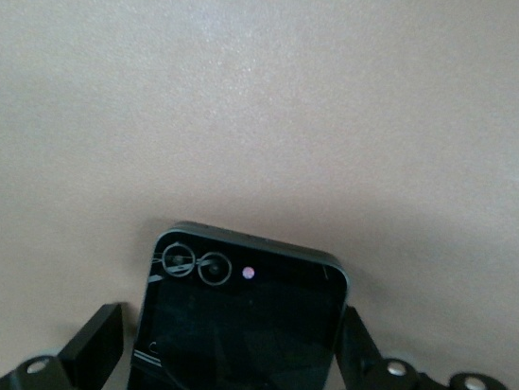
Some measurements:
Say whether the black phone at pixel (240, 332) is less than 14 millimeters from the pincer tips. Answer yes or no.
No
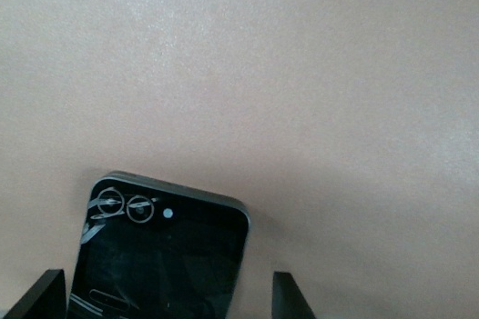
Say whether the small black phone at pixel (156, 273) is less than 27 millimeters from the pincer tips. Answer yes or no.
Yes
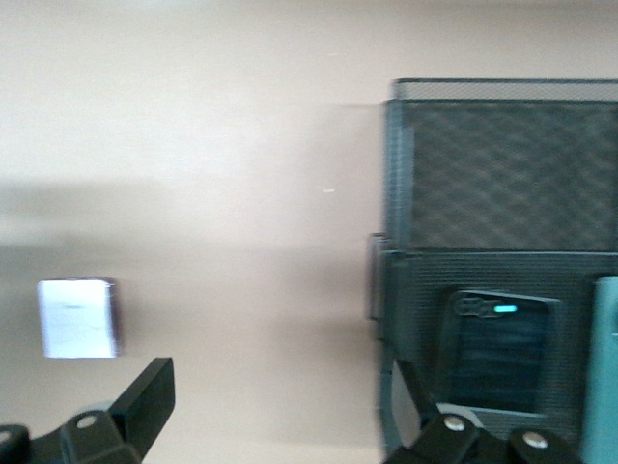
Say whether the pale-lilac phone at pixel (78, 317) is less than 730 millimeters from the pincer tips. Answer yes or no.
Yes
